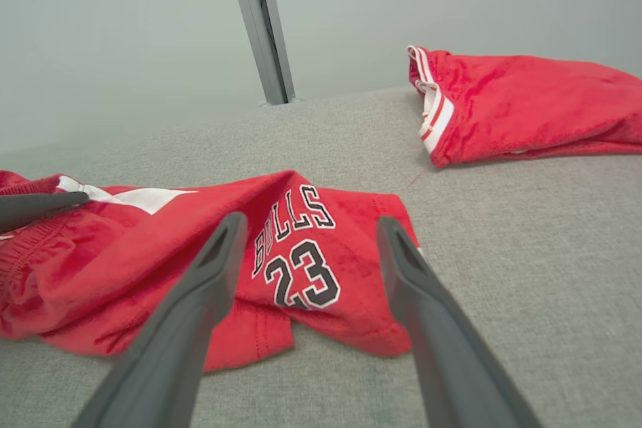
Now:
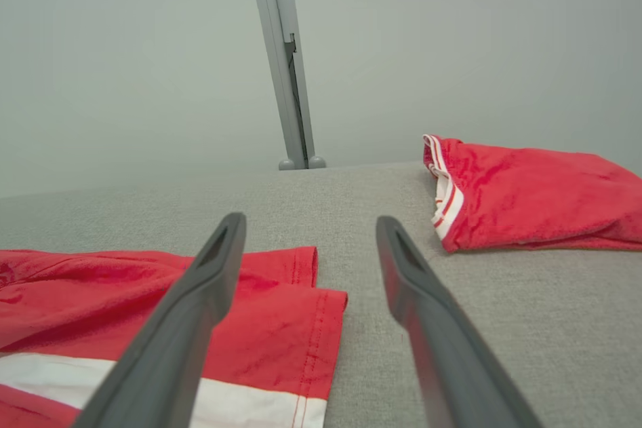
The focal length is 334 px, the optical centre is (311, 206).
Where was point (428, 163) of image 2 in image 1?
[415, 79]
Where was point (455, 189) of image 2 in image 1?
[444, 100]
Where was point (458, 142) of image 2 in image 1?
[446, 53]
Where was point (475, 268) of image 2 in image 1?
[468, 182]
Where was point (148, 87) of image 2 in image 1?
[104, 30]
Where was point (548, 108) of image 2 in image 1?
[542, 28]
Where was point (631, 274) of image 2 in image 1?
[638, 176]
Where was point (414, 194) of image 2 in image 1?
[400, 115]
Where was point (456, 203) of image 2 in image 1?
[445, 114]
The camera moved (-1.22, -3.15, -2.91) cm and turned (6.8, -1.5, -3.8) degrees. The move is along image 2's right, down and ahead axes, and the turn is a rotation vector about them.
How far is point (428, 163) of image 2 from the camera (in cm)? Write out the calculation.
In image 1: (415, 79)
Lens distortion: small
Corrected for the turn = (415, 79) rotated by (-6.8, 1.5, 3.8) degrees = (427, 129)
Parallax in y = 129 - 163 = -34 px
Pixels from centre = 129 - 206 = -77 px
Depth = (focal length * move down - pixels from centre * move ahead) / parallax = (334 * (-3.15) - (-77) * (-2.91)) / (-34) = (-1052.1 - 224.07) / (-34) = -1276.17 / (-34) = 37.5 cm
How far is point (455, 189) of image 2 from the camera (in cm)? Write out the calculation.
In image 1: (444, 100)
Lens distortion: small
Corrected for the turn = (444, 100) rotated by (-6.8, 1.5, 3.8) degrees = (456, 150)
Parallax in y = 150 - 189 = -39 px
Pixels from centre = 150 - 206 = -56 px
Depth = (focal length * move down - pixels from centre * move ahead) / parallax = (334 * (-3.15) - (-56) * (-2.91)) / (-39) = (-1052.1 - 162.96) / (-39) = -1215.06 / (-39) = 31.2 cm
